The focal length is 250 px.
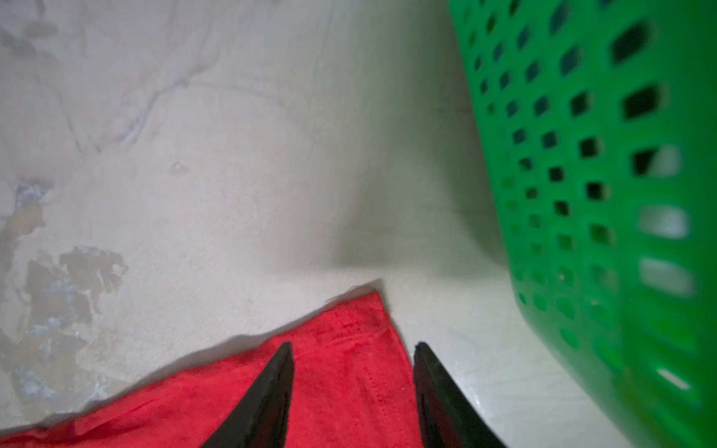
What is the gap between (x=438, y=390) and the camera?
0.234ft

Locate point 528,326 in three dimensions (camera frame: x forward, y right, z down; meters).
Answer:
(0.123, 0.085, 0.048)

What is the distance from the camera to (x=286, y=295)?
13.1cm

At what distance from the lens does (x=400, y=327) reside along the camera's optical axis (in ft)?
0.42

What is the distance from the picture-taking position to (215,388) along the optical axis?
13.4cm

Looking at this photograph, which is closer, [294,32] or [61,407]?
[294,32]

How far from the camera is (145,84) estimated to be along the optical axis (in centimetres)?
12.9

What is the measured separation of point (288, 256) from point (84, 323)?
0.12 metres

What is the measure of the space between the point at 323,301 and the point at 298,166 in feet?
0.21

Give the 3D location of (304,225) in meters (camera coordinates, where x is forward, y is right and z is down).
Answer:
(0.128, -0.025, 0.002)

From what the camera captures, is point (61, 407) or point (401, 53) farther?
point (61, 407)

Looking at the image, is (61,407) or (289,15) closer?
(289,15)

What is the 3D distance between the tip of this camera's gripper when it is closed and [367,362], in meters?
0.04

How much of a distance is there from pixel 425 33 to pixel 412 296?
118 mm

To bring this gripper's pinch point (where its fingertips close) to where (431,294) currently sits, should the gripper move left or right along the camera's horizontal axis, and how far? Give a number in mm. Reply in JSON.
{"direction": "right", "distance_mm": 40}

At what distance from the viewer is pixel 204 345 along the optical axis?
0.14m

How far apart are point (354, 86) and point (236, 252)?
9.9 centimetres

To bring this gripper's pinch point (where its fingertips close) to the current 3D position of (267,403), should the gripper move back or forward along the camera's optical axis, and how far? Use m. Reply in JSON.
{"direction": "back", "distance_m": 0.027}

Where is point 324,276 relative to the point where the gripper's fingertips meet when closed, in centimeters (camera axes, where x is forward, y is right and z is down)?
(3.5, -1.4, -2.4)

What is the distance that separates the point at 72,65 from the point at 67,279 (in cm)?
10.7

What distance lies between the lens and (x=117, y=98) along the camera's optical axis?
130mm

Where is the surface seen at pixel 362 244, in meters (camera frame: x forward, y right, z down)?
(0.127, 0.004, 0.011)

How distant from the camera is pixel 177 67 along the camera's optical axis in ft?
0.42

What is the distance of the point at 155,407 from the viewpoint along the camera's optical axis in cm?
13.7

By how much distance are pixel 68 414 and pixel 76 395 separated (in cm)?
1.2
